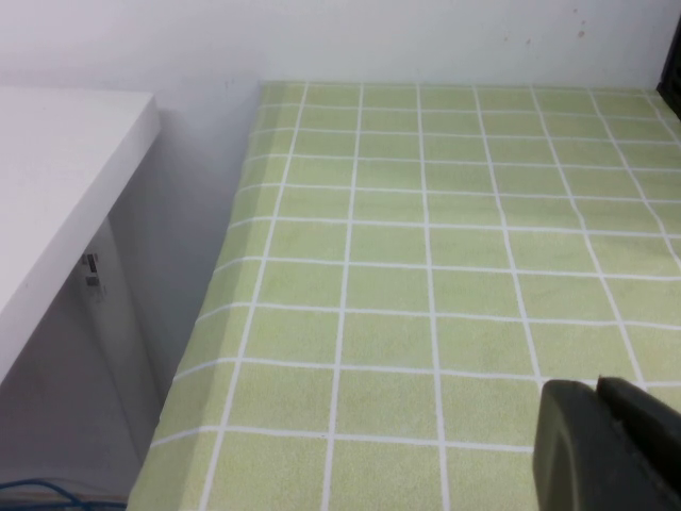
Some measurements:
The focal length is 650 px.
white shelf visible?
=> yes
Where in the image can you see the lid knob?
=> no lid knob visible
